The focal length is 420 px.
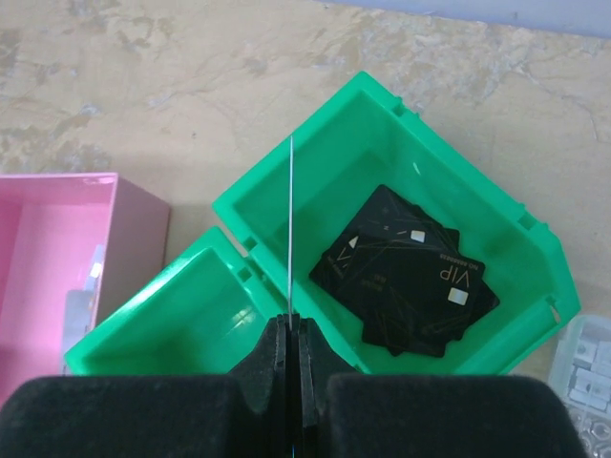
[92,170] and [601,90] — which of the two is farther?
[92,170]

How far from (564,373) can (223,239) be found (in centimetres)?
20.0

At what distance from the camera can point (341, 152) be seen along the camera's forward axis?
28.4cm

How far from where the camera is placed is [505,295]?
0.268 metres

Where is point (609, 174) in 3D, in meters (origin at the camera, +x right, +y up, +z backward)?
(0.204, 0.037, -0.279)

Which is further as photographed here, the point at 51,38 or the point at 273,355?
the point at 51,38

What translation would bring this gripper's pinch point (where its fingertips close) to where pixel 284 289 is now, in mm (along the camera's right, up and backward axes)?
(-7, 5, -76)

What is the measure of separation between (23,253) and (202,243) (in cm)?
21.6

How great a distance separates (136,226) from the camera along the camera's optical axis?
0.285 metres

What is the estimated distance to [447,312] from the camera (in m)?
0.271

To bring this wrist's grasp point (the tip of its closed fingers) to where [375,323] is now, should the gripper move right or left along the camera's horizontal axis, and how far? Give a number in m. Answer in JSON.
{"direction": "right", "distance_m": 0.052}

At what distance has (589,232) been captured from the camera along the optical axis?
0.895 feet

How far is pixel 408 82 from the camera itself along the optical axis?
1.060 feet

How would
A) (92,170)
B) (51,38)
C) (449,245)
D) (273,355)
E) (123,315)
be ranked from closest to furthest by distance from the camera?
(273,355), (123,315), (449,245), (92,170), (51,38)

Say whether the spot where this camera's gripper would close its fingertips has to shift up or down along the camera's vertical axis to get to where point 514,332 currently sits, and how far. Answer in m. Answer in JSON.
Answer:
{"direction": "down", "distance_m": 0.020}

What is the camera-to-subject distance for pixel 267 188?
0.818 ft

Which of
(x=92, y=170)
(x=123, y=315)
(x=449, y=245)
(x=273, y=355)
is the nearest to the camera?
(x=273, y=355)

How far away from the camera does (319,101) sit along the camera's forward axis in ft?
1.093

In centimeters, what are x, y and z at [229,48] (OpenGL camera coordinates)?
(-6.7, 15.9, -36.3)

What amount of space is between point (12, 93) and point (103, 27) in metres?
0.112

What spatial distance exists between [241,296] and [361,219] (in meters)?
0.103

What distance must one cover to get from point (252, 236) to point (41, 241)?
0.228 metres

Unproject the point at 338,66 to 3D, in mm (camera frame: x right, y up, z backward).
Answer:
(27, 132, -337)

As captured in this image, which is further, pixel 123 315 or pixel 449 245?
pixel 449 245

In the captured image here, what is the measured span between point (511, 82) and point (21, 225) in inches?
16.42

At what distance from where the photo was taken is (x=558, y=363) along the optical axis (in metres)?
0.229

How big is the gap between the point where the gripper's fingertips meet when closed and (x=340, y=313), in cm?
14.6
